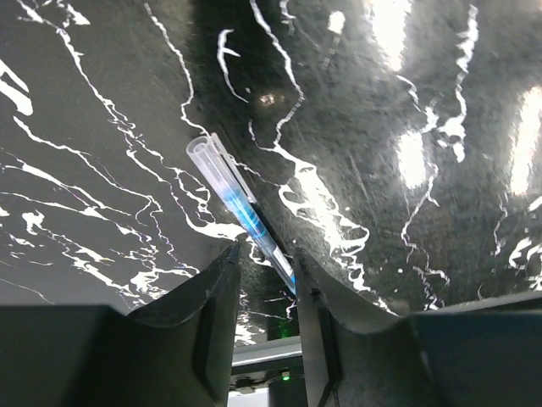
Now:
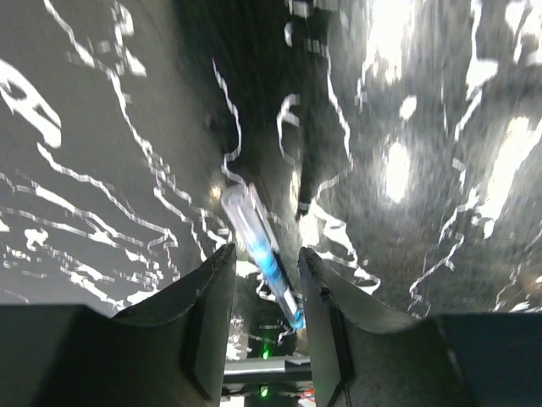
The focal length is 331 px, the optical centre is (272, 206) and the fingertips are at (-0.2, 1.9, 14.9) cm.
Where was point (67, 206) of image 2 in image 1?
[54, 181]
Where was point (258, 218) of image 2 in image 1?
[226, 167]
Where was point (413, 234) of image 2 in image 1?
[385, 169]
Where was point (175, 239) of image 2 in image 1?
[159, 206]
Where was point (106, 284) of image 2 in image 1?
[107, 266]
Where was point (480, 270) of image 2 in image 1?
[466, 204]
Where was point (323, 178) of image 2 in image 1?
[279, 116]
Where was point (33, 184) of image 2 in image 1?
[19, 162]
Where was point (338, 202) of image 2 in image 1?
[300, 139]
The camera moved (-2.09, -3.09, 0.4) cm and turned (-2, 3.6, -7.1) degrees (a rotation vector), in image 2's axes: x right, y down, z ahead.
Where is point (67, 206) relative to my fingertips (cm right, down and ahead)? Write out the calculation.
Same point in image 1: (54, 181)
Lens distortion: small
With the camera's turn undone = (54, 181) rotated by (2, -3.6, 7.1) degrees = (28, 139)
Parallax in y = 139 − 206 = -67 px
Pixels from centre = 139 − 206 = -67 px
Depth = (focal length × move down − pixels from centre × move ahead) / parallax = (331 × (-3.09) − (-67) × 0.4) / (-67) = (-1022.79 − (-26.8)) / (-67) = -995.99 / (-67) = 14.9 cm
Right of the camera = (x − centre x) × depth / focal length = (67 − 272) × 14.9 / 331 = -9.2 cm
Down from the camera = (y − centre y) × depth / focal length = (206 − 206) × 14.9 / 331 = 0.0 cm
From the fingertips = (right, down, depth) − fingertips = (-9.2, 0.0, 14.9) − (-0.2, 1.9, 14.9) = (-9.0, -1.9, 0.0) cm
Between the fingers? no
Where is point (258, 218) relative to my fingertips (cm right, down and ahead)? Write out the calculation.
Same point in image 1: (226, 167)
Lens distortion: small
With the camera's turn undone = (226, 167) rotated by (2, -3.6, 7.1) degrees = (210, 148)
Parallax in y = 148 − 218 = -70 px
Pixels from centre = 148 − 206 = -58 px
Depth = (focal length × move down − pixels from centre × move ahead) / parallax = (331 × (-3.09) − (-58) × 0.4) / (-70) = (-1022.79 − (-23.2)) / (-70) = -999.59 / (-70) = 14.3 cm
Right of the camera = (x − centre x) × depth / focal length = (258 − 272) × 14.3 / 331 = -0.6 cm
Down from the camera = (y − centre y) × depth / focal length = (218 − 206) × 14.3 / 331 = 0.5 cm
From the fingertips = (right, down, depth) − fingertips = (-0.6, 0.5, 14.3) − (-0.2, 1.9, 14.9) = (-0.4, -1.4, -0.6) cm
Between the fingers? maybe
